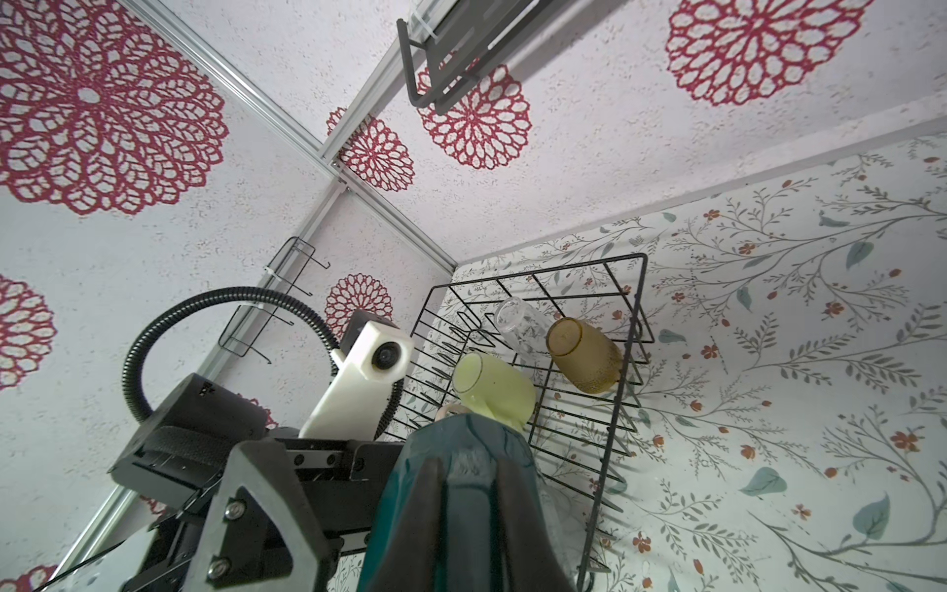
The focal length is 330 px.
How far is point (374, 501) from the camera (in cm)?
22.3
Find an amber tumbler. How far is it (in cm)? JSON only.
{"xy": [583, 353], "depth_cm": 37.9}
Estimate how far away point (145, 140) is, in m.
0.601
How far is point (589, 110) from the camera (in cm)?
49.1
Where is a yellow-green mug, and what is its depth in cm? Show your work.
Pixel: (492, 384)
Edge pixels: (453, 370), (533, 407)
Size in the image = sqrt((533 - 453)^2 + (407 - 370)^2) = 88 px
True size: about 12.2 cm
Depth = focal length * true size / size in the image = 330 * 12.2 / 88 = 45.7 cm
